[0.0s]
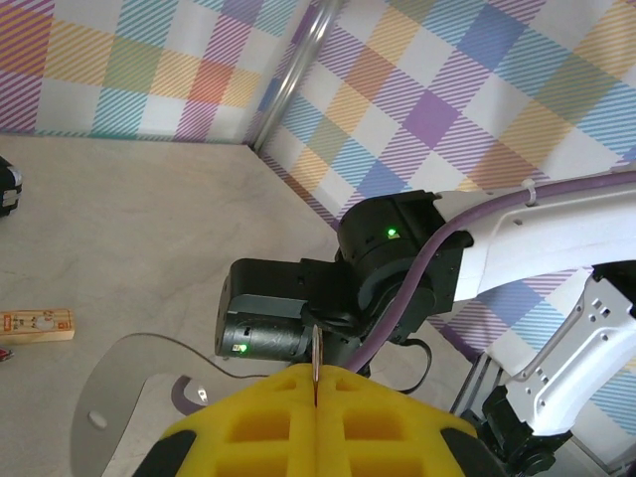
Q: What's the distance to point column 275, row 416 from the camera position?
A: 7.1 cm.
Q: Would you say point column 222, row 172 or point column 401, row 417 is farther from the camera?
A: Point column 222, row 172.
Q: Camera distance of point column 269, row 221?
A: 75.4 cm.
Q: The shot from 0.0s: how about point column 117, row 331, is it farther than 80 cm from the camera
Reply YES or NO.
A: NO.
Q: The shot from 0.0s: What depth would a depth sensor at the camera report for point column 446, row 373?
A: 68.1 cm.
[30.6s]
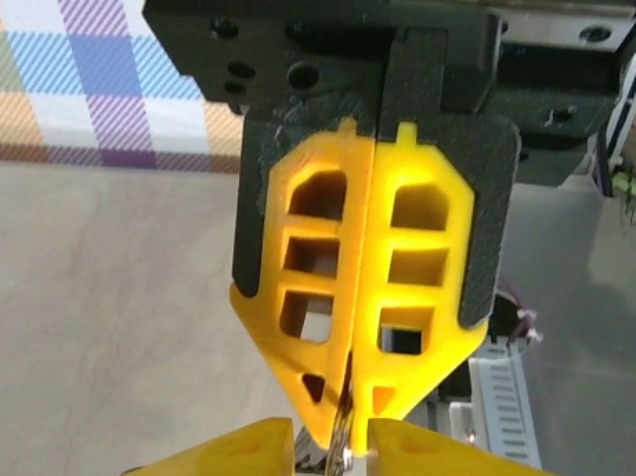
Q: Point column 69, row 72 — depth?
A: 77.4 cm.
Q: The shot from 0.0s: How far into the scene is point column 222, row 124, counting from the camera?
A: 90.7 cm.
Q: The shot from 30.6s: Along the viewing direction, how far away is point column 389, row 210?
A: 10.2 cm.
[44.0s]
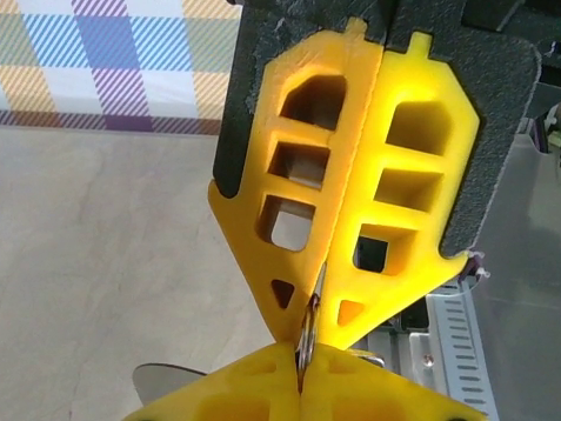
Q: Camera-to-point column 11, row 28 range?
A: 75.1 cm.
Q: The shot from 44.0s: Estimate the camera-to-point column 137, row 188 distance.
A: 65.1 cm.
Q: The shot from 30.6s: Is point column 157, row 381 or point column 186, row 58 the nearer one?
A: Point column 186, row 58.
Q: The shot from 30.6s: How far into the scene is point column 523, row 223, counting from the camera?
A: 67.5 cm.
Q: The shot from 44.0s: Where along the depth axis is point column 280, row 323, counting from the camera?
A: 9.5 cm.
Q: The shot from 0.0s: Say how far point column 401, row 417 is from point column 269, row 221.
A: 69.6 cm.
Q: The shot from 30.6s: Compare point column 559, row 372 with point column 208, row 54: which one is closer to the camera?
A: Point column 208, row 54.
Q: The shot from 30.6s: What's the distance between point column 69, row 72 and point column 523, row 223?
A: 65.5 cm.
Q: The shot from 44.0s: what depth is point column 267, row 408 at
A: 7.0 cm.
